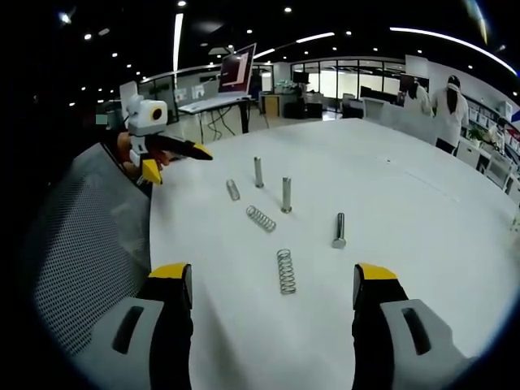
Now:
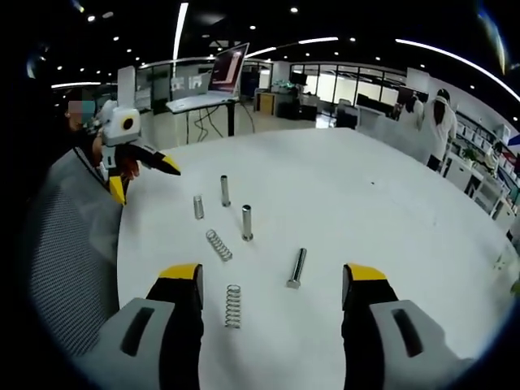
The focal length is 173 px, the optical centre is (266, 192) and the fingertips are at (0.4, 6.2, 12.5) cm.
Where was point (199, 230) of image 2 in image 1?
[237, 209]
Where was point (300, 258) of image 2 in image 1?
[340, 221]
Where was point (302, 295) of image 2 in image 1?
[348, 253]
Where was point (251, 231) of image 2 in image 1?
[290, 203]
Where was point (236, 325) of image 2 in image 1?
[291, 290]
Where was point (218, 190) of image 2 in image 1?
[251, 173]
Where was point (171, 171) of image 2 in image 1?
[203, 157]
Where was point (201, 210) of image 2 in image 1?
[237, 192]
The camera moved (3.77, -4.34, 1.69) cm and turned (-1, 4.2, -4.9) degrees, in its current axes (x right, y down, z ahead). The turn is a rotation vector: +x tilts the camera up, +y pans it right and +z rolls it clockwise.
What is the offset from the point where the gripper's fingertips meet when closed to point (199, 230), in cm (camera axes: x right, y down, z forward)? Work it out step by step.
In image 1: (237, 209)
Lens distortion: too large to triangulate
Depth ≈ 25.7 cm
Right of the camera ≈ -10.8 cm
Down from the camera ≈ 6.1 cm
From the fingertips = (right, down, depth) - fingertips = (-10.8, 6.1, 25.7) - (0.4, 6.2, 12.5) = (-11.2, -0.1, 13.2) cm
Would closing now pinch that exact spot? no
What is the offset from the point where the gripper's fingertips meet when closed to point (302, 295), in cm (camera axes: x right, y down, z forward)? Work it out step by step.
In image 1: (348, 253)
Lens distortion: too large to triangulate
Depth ≈ 17.8 cm
Right of the camera ≈ 4.3 cm
Down from the camera ≈ 12.4 cm
From the fingertips = (right, down, depth) - fingertips = (4.3, 12.4, 17.8) - (0.4, 6.2, 12.5) = (3.9, 6.2, 5.3) cm
Would closing now pinch that exact spot? no
